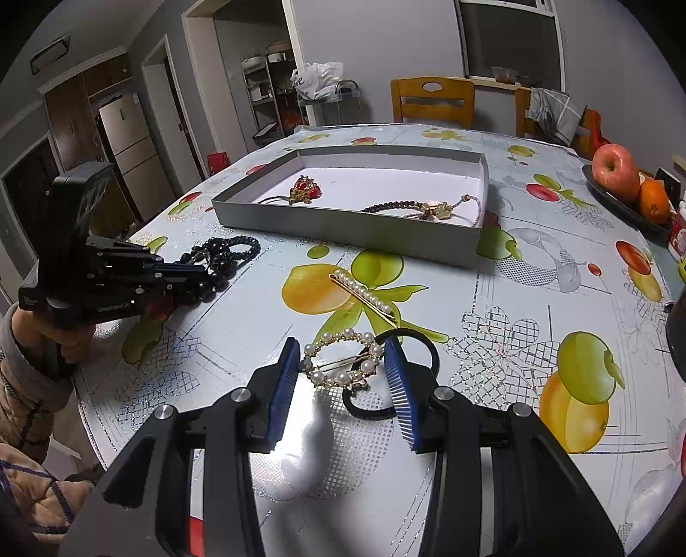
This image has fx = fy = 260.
the surface at (219,98) range from camera (mm): 1832
far object the surface at (402,309) vs the surface at (317,173): surface at (317,173)
the surface at (195,223) camera depth (mm): 341
the surface at (323,457) depth (mm): 107
